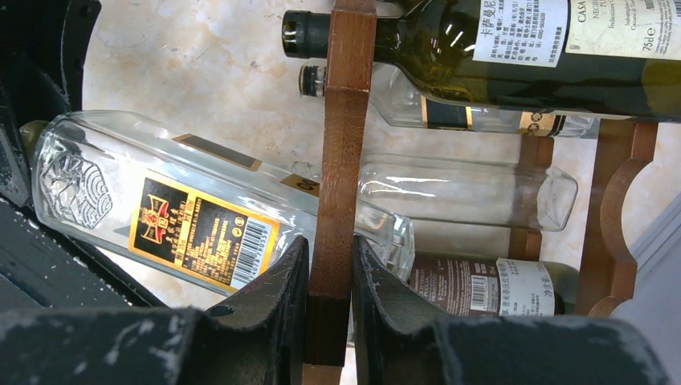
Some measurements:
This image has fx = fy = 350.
Which side of the wine bottle near <121, 170> would I tap, right or left as seen in the image, to move it closer to the black cap near <306, 26>?
left
Suppose a robot drags the wine rack near <625, 150> a little to the left. Relative to the image, is that away from the centre or toward the centre?
toward the centre
If the black cap near <306, 26> and the wine bottle near <121, 170> swapped places, on which side of the wine bottle near <121, 170> would the black cap near <306, 26> then be in the image, right or left?
left
Suppose the image is mirrored so that its top and bottom trade places. Is the wine rack near <625, 150> then on the left or right side?
right
